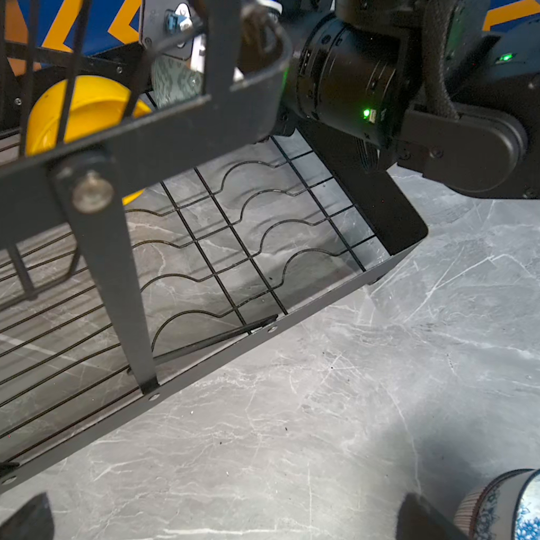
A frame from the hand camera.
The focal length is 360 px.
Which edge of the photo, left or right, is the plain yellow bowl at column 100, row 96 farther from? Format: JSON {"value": "right"}
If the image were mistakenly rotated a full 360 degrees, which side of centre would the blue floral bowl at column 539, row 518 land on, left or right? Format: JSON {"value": "right"}
